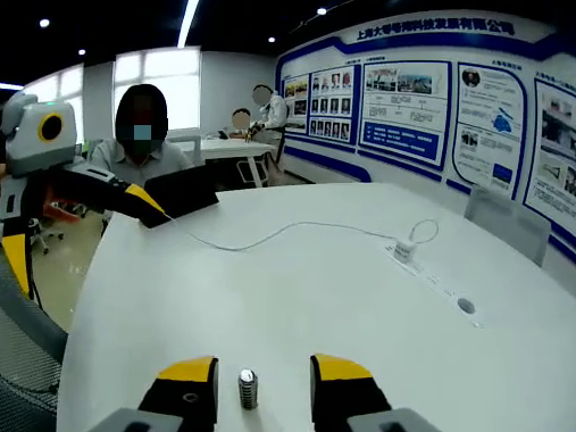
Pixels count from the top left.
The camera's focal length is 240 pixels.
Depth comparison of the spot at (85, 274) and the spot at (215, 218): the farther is the spot at (85, 274).
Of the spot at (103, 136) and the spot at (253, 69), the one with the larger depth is the spot at (253, 69).
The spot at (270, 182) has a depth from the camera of 2.7m.
